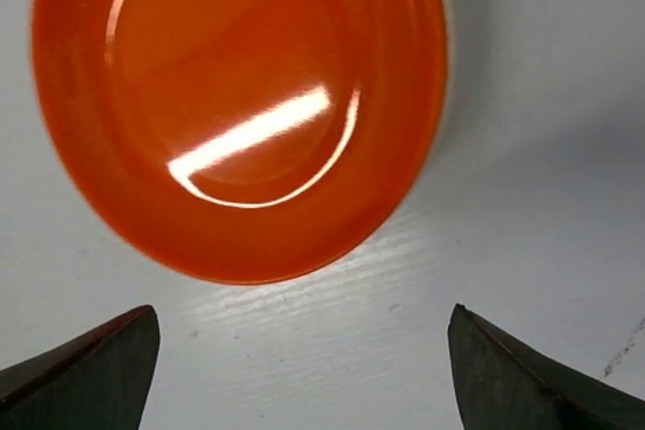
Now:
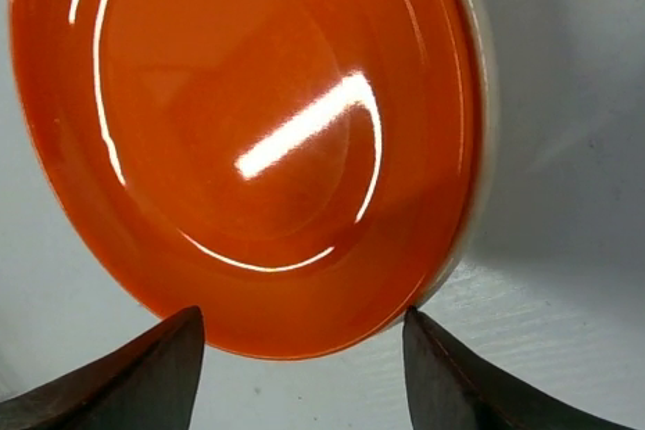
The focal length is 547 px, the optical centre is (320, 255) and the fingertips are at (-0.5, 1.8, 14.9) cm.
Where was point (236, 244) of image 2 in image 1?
[216, 182]
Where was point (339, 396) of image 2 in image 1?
[276, 331]
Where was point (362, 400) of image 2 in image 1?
[297, 335]
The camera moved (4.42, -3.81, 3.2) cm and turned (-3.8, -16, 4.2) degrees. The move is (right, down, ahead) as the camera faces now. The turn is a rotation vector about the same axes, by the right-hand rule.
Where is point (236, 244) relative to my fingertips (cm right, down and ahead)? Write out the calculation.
Same point in image 1: (216, 182)
Lens distortion: small
Without the rotation = (216, 182) rotated by (3.8, 16, -4.2) degrees = (363, 148)
Parallax in x = 363 - 236 = 127 px
Pixels from centre = 363 - 320 = 43 px
Depth = (focal length * move right - pixels from centre * move ahead) / parallax = (547 * 4.42 - 43 * 3.2) / 127 = (2417.74 - 137.6) / 127 = 2280.14 / 127 = 18.0 cm
Right of the camera = (x - centre x) * depth / focal length = (236 - 320) * 18.0 / 547 = -2.8 cm
Down from the camera = (y - centre y) * depth / focal length = (244 - 255) * 18.0 / 547 = -0.4 cm
From the fingertips = (right, down, depth) - fingertips = (-2.8, -0.4, 18.0) - (-0.5, 1.8, 14.9) = (-2.3, -2.2, 3.1) cm
Between the fingers? no
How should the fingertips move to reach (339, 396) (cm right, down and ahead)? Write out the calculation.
Same point in image 1: (276, 331)
Lens distortion: small
Without the rotation = (276, 331) rotated by (3.8, 16, -4.2) degrees = (434, 293)
Parallax in y = 293 - 396 = -103 px
Pixels from centre = 293 - 255 = 38 px
Depth = (focal length * move down - pixels from centre * move ahead) / parallax = (547 * (-3.81) - 38 * 3.2) / (-103) = (-2084.07 - 121.6) / (-103) = -2205.67 / (-103) = 21.4 cm
Right of the camera = (x - centre x) * depth / focal length = (339 - 320) * 21.4 / 547 = 0.7 cm
Down from the camera = (y - centre y) * depth / focal length = (396 - 255) * 21.4 / 547 = 5.5 cm
From the fingertips = (right, down, depth) - fingertips = (0.7, 5.5, 21.4) - (-0.5, 1.8, 14.9) = (1.2, 3.7, 6.5) cm
Between the fingers? no
